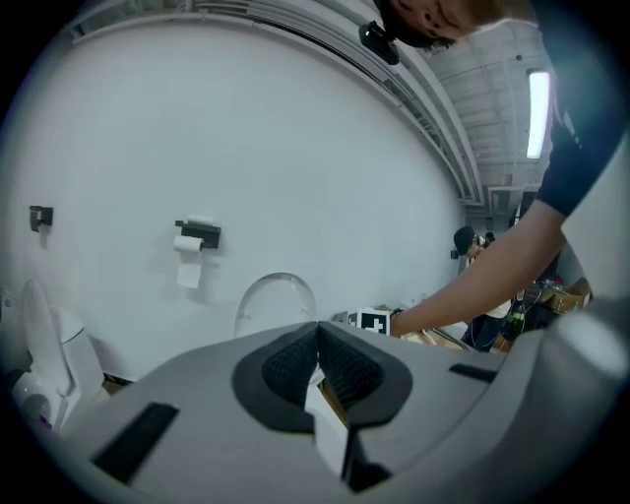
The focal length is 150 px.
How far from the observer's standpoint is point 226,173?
1.800 ft

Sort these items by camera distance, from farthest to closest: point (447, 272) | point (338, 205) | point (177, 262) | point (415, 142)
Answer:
1. point (447, 272)
2. point (415, 142)
3. point (338, 205)
4. point (177, 262)

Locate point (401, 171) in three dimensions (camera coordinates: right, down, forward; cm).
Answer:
(75.1, -68.7, 110.1)

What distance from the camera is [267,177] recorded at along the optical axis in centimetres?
63.4

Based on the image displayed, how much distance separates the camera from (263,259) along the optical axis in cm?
67.8

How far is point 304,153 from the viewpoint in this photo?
2.286 feet

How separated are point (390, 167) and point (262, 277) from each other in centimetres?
121.2

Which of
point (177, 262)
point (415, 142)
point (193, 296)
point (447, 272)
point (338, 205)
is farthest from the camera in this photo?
point (447, 272)

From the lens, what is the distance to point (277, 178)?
65.5cm

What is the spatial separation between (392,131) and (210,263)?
164.1 cm

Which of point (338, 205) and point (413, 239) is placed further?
point (413, 239)

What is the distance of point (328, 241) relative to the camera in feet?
2.736

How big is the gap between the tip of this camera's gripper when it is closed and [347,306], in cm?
95.6

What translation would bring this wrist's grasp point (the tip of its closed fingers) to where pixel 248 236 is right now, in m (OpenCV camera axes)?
(-0.306, -0.115, 0.526)

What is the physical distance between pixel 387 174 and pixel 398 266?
2.537 ft

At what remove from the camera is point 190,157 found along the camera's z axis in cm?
45.8

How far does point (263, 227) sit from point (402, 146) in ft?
4.645

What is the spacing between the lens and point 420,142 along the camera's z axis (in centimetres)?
126.8

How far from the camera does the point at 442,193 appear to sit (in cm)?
164.4

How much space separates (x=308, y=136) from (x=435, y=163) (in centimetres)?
190.1

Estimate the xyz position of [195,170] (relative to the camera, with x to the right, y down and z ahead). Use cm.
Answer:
(-50.3, -33.7, 48.1)

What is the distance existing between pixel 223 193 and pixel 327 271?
2.168ft

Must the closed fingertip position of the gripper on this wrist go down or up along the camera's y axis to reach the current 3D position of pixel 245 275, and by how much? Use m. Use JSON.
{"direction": "down", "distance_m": 0.061}

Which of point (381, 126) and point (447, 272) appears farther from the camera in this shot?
point (447, 272)

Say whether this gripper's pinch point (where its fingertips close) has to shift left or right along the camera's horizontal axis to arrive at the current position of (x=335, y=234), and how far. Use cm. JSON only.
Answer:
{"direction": "right", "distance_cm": 10.9}

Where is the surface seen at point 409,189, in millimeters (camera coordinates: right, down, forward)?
(865, -562, 1179)

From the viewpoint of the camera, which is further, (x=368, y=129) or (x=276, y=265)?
(x=368, y=129)
